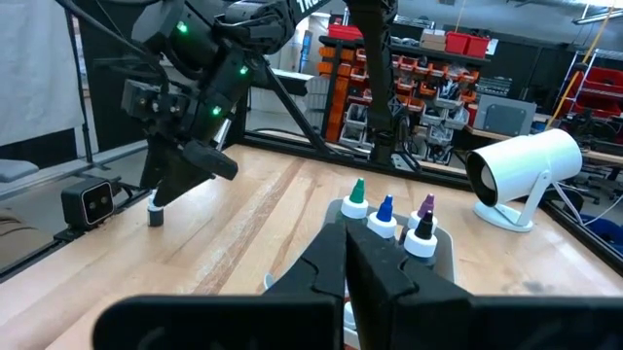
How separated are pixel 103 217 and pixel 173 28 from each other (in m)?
0.243

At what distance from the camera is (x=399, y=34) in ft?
7.819

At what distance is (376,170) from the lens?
0.738 meters

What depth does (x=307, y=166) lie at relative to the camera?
0.701m

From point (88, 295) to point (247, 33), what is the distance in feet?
1.008

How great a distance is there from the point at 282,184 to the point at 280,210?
0.106 m

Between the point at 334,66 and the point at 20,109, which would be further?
the point at 334,66

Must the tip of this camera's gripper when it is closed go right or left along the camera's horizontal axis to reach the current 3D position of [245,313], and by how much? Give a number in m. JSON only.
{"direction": "left", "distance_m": 0.018}

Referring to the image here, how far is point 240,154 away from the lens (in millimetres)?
707

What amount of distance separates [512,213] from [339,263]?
24.51 inches

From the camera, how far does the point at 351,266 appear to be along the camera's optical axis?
3.50 inches

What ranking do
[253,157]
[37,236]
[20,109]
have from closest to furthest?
[37,236] → [253,157] → [20,109]

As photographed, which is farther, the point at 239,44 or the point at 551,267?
the point at 551,267

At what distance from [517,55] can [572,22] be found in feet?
2.376

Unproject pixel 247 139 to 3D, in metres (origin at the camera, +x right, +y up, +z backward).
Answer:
(-0.160, 0.090, -0.773)

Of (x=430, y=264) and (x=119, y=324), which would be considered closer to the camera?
(x=119, y=324)

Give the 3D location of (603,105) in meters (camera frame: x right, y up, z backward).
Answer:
(3.213, 0.787, -3.471)

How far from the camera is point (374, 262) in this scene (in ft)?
0.241

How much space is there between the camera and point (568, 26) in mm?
4025

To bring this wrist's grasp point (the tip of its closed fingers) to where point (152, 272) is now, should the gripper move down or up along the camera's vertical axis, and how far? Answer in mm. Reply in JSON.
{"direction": "down", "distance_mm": 82}

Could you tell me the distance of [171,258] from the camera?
1.154 feet

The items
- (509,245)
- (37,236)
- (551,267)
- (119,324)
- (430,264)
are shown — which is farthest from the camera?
(509,245)

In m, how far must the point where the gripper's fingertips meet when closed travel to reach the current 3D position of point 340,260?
0.035

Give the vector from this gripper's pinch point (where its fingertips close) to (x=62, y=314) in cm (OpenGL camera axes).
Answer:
(-22.2, -9.8, -15.5)

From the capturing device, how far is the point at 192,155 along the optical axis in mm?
317

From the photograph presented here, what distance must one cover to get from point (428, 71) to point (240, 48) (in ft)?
6.565

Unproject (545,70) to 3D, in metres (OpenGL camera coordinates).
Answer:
(3.069, 1.401, -4.131)
